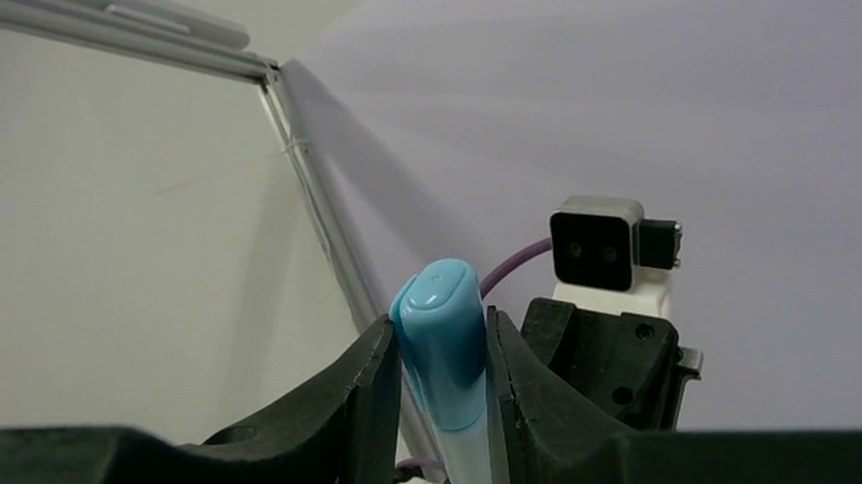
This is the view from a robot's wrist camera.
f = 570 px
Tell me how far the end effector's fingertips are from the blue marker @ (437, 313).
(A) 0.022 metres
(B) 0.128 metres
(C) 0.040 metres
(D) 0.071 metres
A

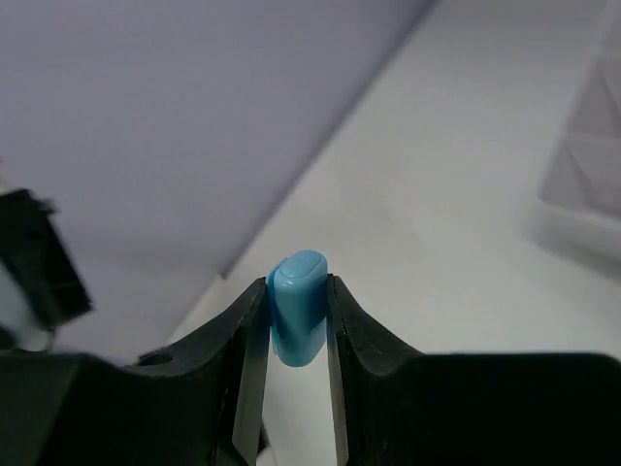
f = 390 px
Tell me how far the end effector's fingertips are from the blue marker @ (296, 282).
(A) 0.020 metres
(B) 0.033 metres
A

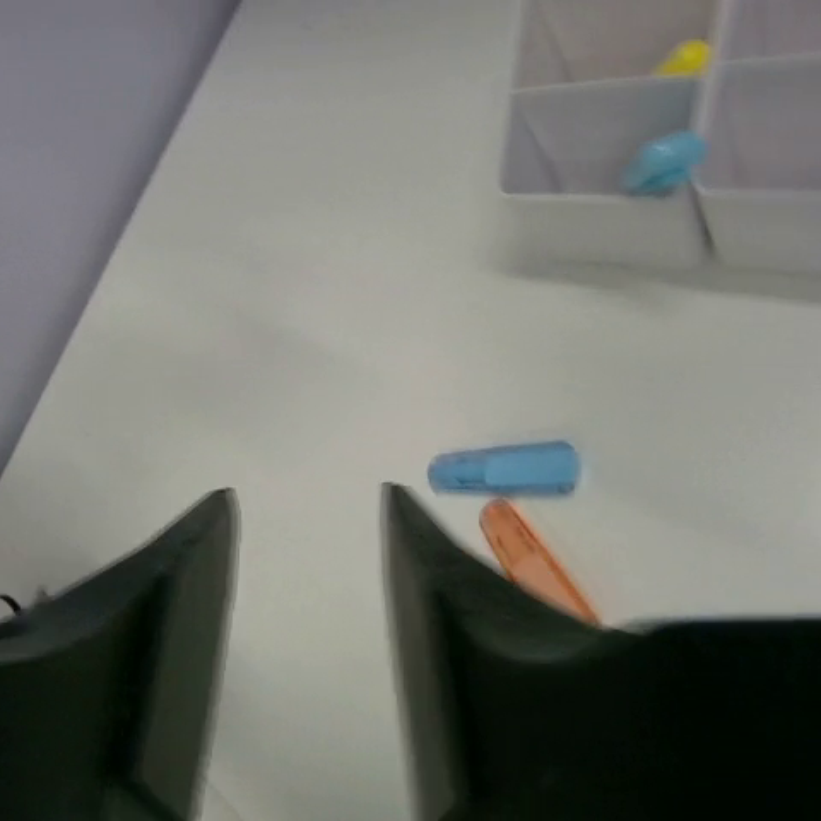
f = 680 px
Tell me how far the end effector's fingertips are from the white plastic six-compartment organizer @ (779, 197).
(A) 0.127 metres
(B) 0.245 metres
B

